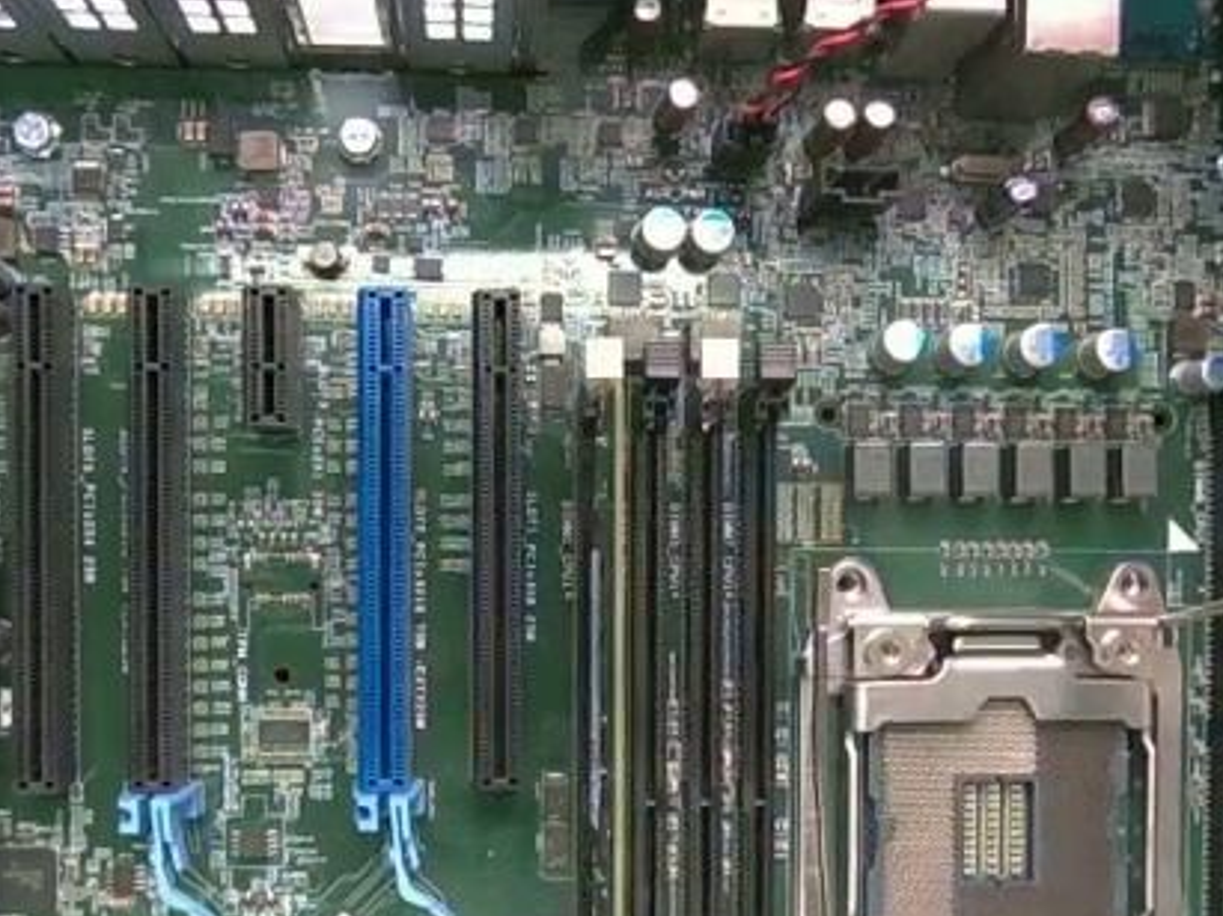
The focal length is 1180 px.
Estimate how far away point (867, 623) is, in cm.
21.8
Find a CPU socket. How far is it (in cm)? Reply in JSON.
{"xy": [992, 774], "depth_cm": 22.2}
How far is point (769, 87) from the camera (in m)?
0.196
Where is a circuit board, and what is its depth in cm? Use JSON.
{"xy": [197, 188], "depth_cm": 21.4}
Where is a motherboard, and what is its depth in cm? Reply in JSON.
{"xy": [531, 510], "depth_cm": 21.8}
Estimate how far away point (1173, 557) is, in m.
0.227
